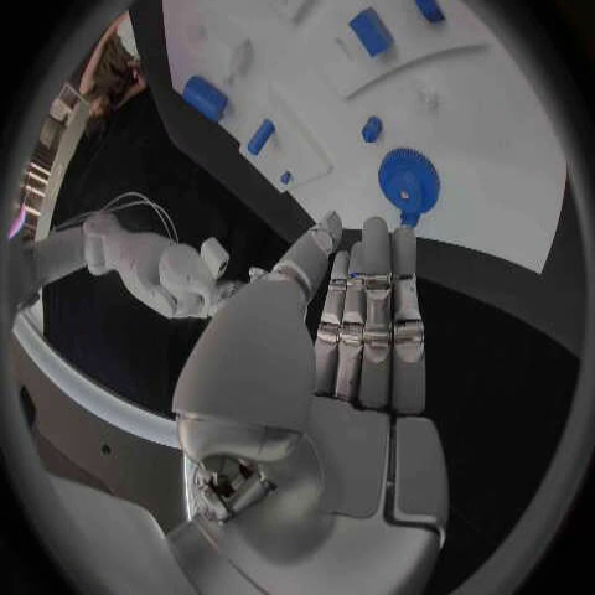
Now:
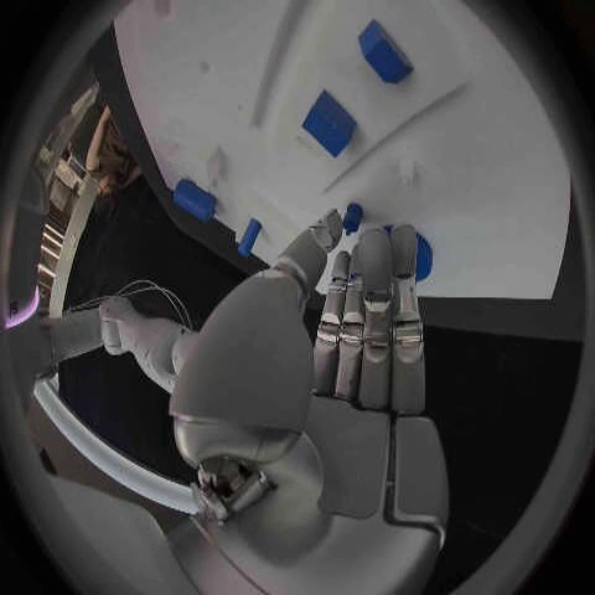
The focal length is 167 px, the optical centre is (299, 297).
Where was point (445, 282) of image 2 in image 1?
[447, 223]
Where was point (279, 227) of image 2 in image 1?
[293, 132]
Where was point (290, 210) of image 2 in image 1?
[308, 115]
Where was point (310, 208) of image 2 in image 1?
[329, 115]
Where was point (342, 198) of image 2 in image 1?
[364, 110]
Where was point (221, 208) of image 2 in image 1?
[230, 110]
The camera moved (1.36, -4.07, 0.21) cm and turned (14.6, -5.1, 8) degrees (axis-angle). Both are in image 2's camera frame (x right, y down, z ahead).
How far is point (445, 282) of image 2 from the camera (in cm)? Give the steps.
In image 1: (447, 223)
Lens distortion: too large to triangulate
Depth by eye ≈ 13.5 cm
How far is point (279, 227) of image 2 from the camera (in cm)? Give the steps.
In image 1: (293, 132)
Lens distortion: too large to triangulate
Depth by eye ≈ 19.3 cm
